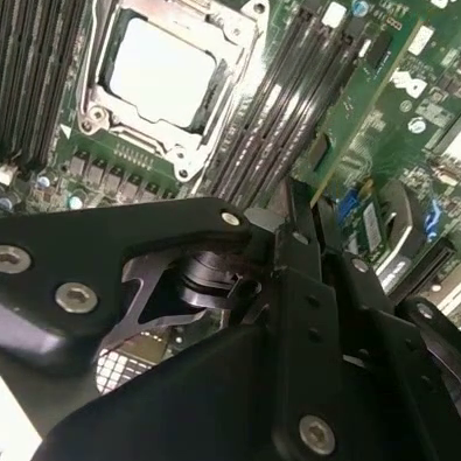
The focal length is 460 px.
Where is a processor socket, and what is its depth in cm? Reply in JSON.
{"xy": [170, 54], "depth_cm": 21.3}
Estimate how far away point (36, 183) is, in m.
0.266
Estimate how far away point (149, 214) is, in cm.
10.2
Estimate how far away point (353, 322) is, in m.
0.110
